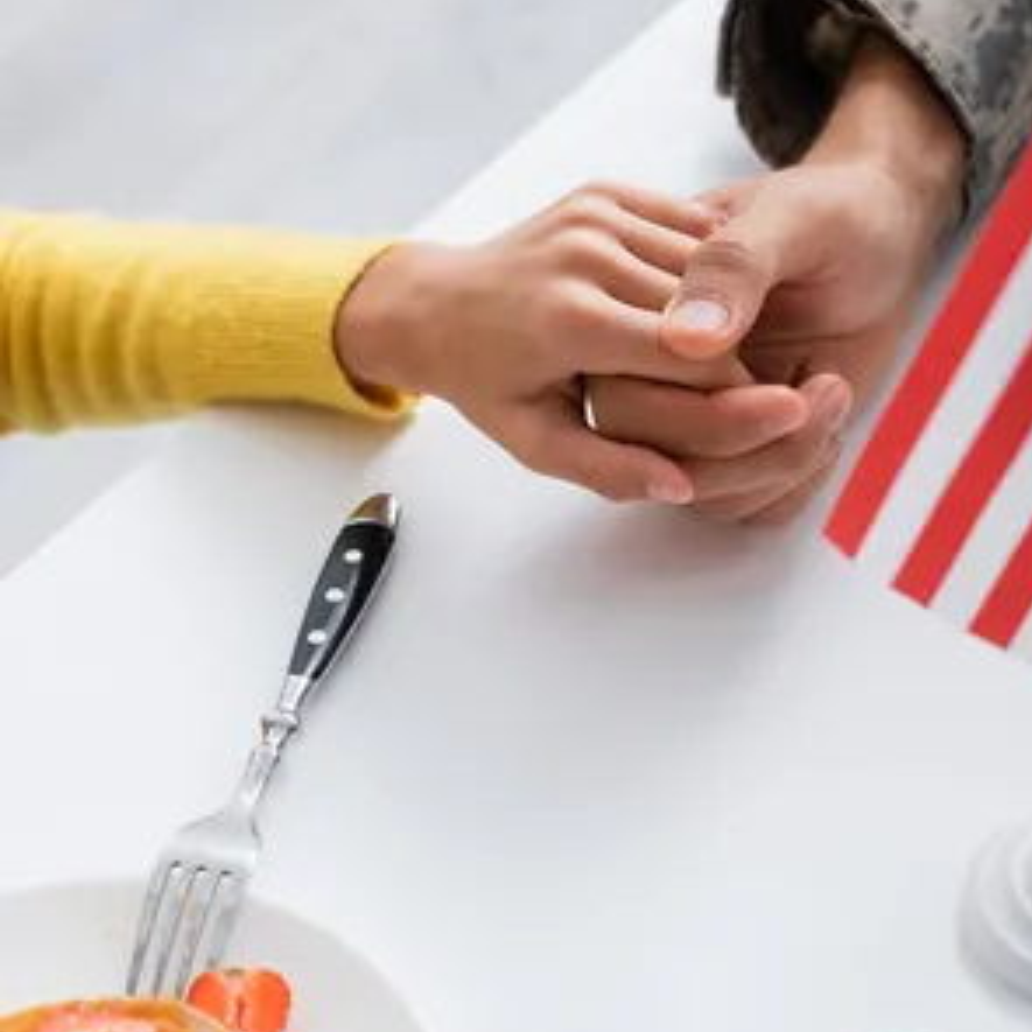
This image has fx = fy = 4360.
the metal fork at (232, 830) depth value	133.0 centimetres.
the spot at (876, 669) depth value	138.9 centimetres.
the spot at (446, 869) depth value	133.2 centimetres.
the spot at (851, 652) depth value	139.6 centimetres.
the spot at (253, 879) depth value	132.6 centimetres.
